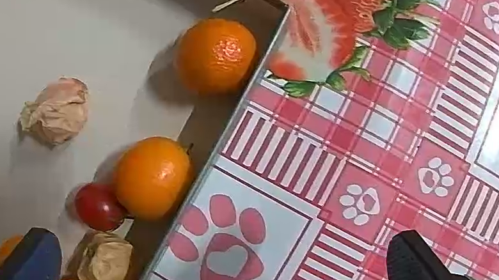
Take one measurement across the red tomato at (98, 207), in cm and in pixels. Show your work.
Actual size ≈ 2.6 cm
Opposite edges: (83, 186), (113, 229)
Size in pixels = sqrt((113 - 83)^2 + (229 - 186)^2) = 52 px
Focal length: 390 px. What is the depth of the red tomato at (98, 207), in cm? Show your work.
Depth = focal length * actual size / size in pixels = 390 * 2.6 / 52 = 19.5 cm
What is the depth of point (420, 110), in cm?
18.7
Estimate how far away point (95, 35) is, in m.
0.21
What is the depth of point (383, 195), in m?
0.18
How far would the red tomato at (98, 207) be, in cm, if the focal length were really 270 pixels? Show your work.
Depth = focal length * actual size / size in pixels = 270 * 2.6 / 52 = 13.5 cm
